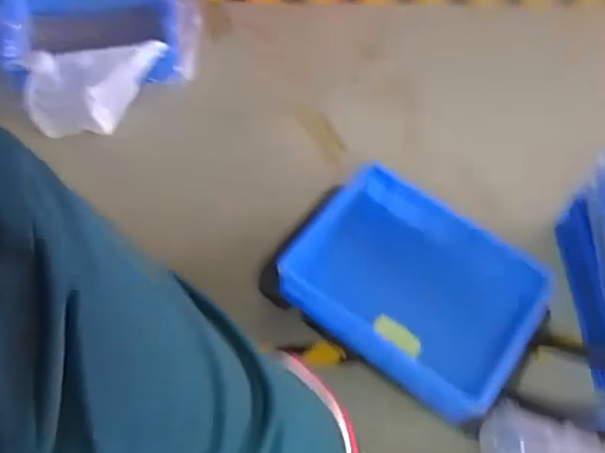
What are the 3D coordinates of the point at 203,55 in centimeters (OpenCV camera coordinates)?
(-26.8, -46.3, 154.1)

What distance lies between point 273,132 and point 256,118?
5.6 centimetres

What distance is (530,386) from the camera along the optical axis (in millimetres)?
1057

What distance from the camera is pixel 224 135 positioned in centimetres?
141.3

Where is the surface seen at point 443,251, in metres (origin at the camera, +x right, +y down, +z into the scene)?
(0.262, 0.046, 1.053)

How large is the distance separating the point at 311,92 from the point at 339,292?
0.694 metres

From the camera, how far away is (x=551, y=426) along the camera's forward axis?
0.919m

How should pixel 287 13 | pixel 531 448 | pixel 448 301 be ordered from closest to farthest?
pixel 531 448, pixel 448 301, pixel 287 13

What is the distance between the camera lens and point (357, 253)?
3.588ft

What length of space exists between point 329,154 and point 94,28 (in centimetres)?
70.4

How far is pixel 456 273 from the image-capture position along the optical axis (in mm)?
1035

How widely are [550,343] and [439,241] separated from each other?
280 millimetres

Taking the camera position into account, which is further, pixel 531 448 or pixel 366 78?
pixel 366 78

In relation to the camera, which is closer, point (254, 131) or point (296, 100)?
point (254, 131)

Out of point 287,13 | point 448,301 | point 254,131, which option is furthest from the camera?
point 287,13

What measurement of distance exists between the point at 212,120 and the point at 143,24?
0.331 m

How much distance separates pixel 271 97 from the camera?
158.8 centimetres

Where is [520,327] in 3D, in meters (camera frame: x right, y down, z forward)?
(0.369, 0.171, 0.965)

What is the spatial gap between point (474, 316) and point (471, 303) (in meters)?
0.023

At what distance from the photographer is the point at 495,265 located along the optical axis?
1013 millimetres

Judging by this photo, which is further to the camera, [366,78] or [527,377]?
[366,78]

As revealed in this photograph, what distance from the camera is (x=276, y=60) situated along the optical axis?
1.559m

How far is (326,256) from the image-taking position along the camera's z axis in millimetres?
1104
